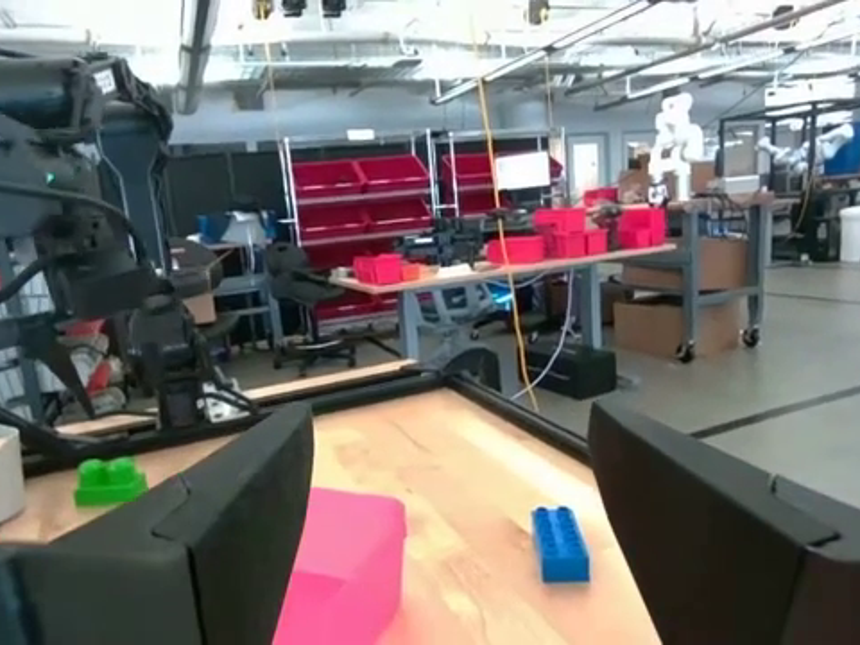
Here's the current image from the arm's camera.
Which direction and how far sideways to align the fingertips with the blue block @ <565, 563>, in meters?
Right 0.104 meters.

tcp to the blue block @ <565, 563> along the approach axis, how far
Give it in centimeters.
21.5 centimeters.

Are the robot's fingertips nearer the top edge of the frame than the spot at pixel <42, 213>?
No.

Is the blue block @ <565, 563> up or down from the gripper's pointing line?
Down.

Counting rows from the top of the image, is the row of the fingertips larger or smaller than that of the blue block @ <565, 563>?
Smaller.

